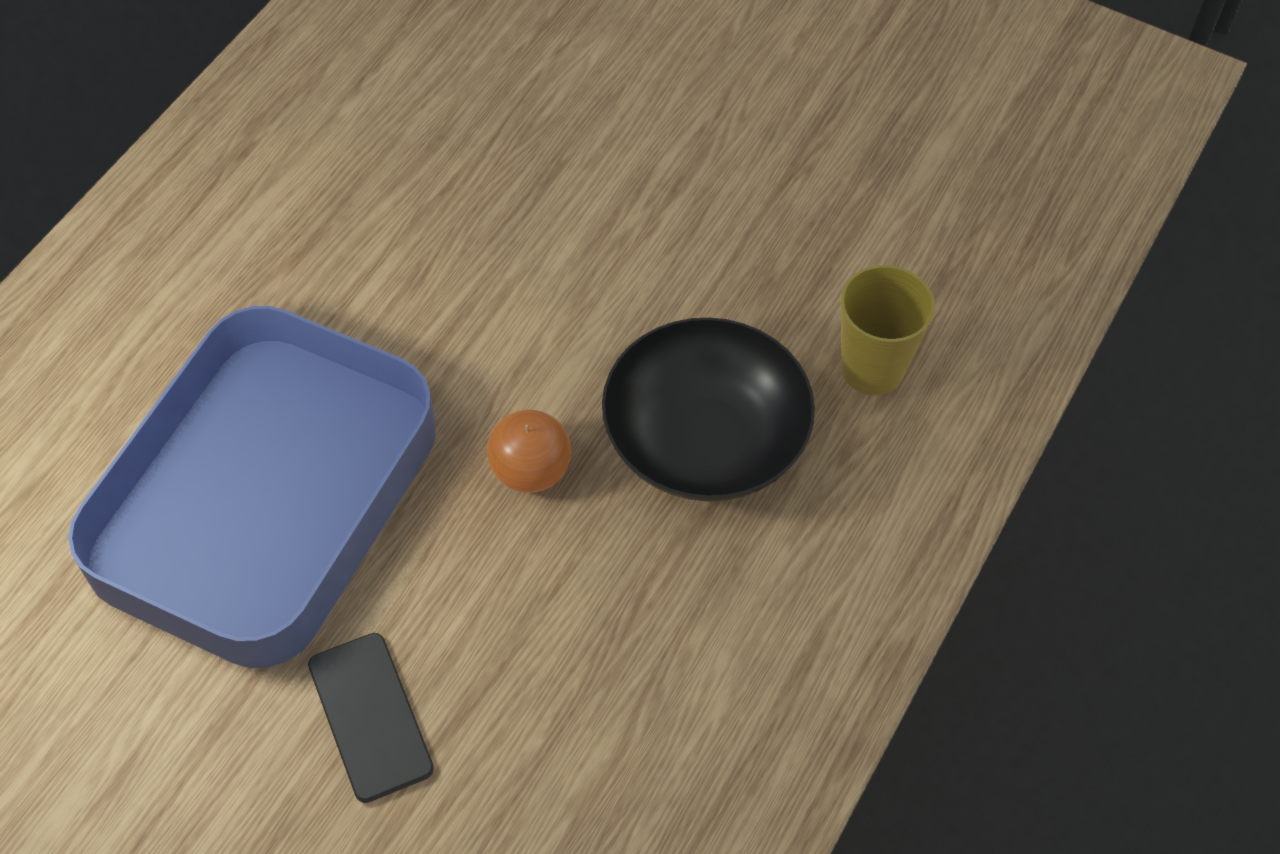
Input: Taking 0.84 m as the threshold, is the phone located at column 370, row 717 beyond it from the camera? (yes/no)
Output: yes
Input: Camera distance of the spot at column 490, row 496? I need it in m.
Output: 1.61 m
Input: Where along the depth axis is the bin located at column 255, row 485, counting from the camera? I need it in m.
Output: 1.61 m
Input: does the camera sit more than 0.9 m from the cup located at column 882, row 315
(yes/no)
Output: yes
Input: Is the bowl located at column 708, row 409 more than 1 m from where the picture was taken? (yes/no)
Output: yes
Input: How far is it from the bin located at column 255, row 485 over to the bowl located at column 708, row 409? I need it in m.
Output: 0.44 m
